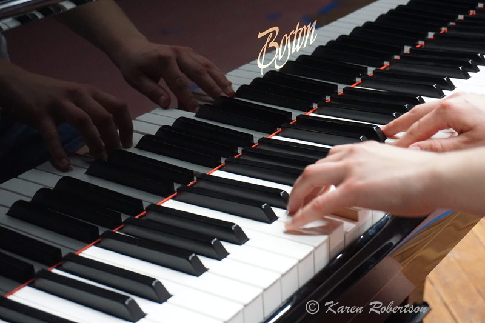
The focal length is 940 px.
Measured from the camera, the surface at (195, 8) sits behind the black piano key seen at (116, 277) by 13.7 cm.
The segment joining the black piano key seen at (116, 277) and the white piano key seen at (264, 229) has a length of 11.7 cm.
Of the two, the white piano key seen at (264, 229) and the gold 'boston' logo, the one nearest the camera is the white piano key.
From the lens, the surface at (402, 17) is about 106.3 cm away.
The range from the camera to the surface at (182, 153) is 77.6 cm.
